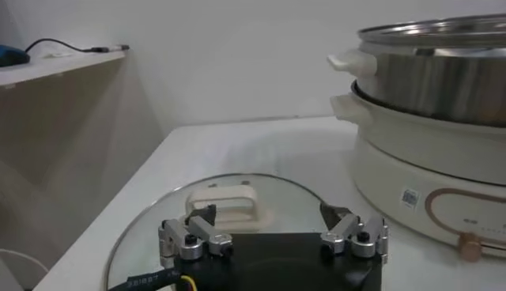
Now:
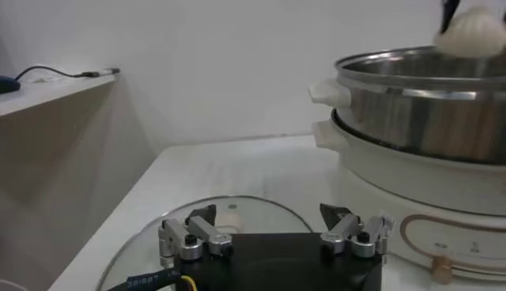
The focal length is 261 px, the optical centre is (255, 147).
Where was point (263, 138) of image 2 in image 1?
[275, 119]
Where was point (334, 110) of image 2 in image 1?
[355, 83]
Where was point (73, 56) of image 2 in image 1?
[82, 31]
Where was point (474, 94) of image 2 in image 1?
out of view
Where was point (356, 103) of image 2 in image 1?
[382, 69]
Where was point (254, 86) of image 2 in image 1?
[267, 64]
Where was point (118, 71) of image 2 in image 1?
[127, 48]
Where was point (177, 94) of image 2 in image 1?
[187, 72]
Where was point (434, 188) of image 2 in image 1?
[466, 159]
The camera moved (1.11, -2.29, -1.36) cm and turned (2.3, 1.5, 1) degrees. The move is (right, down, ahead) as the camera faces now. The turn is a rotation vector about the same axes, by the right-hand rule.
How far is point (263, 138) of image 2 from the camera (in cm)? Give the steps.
Same point in image 1: (275, 119)
Lens distortion: small
With the camera's turn undone = (275, 119) rotated by (-2.3, -1.5, -1) degrees = (268, 129)
Parallax in y = 129 - 138 = -9 px, too small to triangulate
Depth by eye ≈ 70.6 cm
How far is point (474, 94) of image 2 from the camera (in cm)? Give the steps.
Same point in image 1: out of view, so can't triangulate
Depth by eye ≈ 20.4 cm
